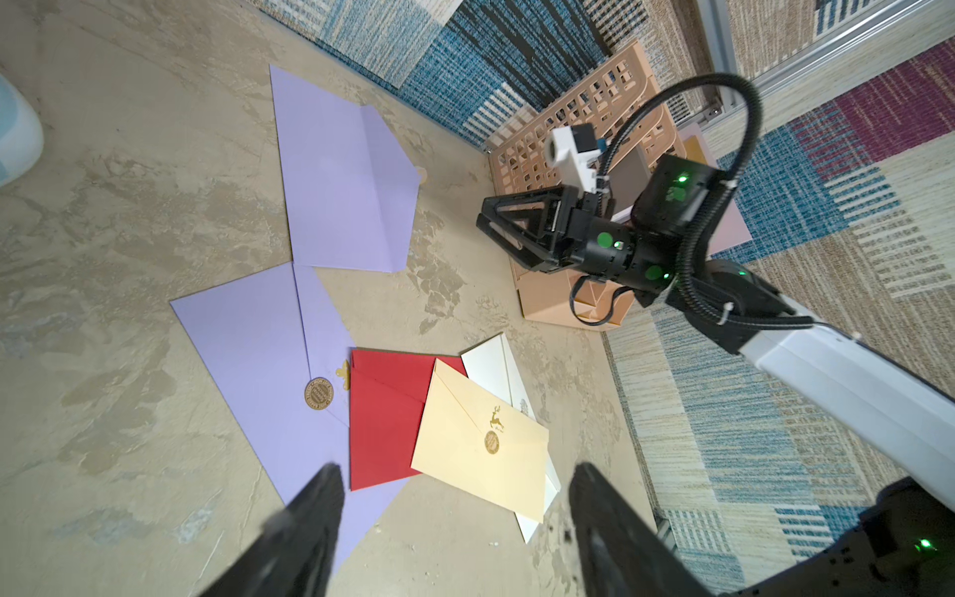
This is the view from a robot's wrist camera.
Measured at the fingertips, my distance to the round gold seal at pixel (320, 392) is 22.4cm.
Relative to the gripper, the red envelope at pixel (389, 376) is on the left.
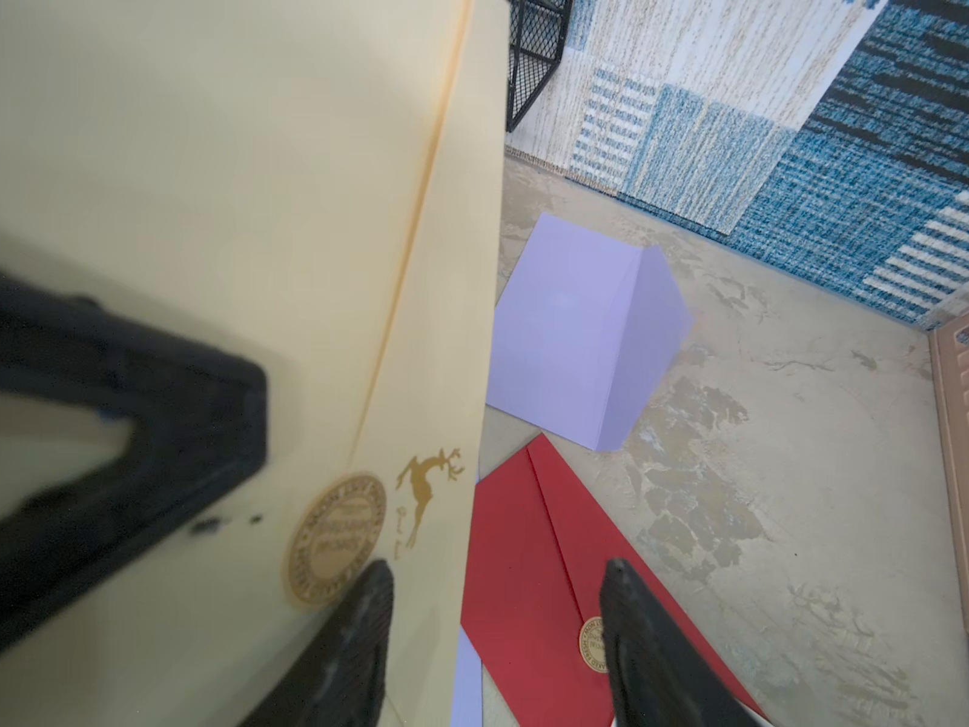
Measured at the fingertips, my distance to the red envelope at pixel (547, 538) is 17.9cm.
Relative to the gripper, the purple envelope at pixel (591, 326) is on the right.
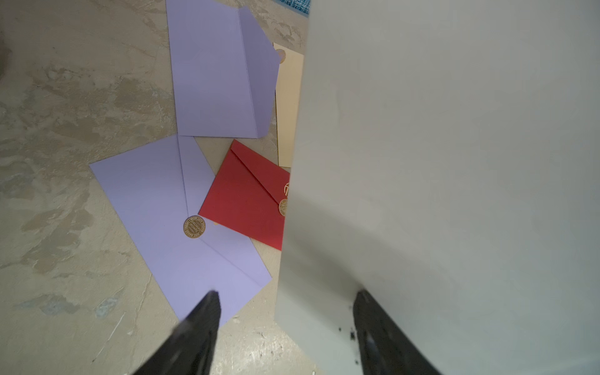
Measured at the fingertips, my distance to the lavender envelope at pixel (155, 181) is 22.2cm.
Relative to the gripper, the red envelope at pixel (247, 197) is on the left.
